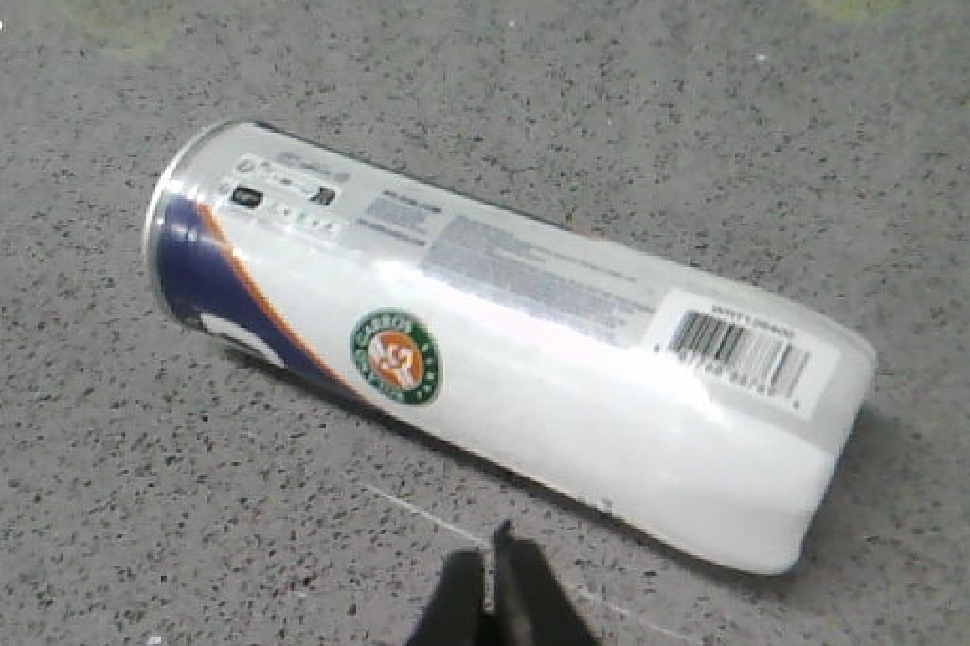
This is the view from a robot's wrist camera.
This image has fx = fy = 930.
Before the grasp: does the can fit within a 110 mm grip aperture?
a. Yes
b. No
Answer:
a
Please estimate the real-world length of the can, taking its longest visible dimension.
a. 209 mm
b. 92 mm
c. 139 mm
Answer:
a
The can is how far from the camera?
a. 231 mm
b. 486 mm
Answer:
a
